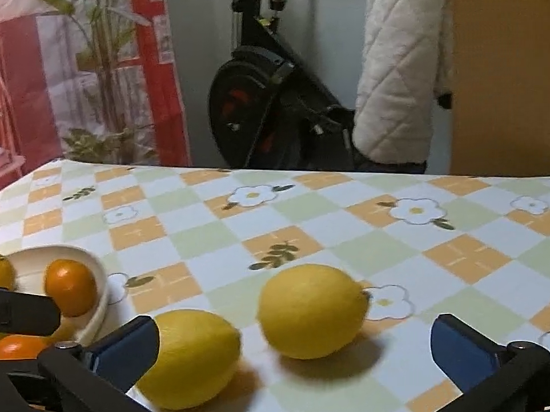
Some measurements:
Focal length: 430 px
Q: For a two-finger grasp, how wide is the lemon seen at [313, 308]? Use a full sentence.
A: A gripper closing on the lemon seen at [313, 308] needs an opening of about 6.2 cm.
Q: Depth estimate for the lemon seen at [313, 308], please. Use a full sentence.
A: The camera depth at the lemon seen at [313, 308] is 22.8 cm.
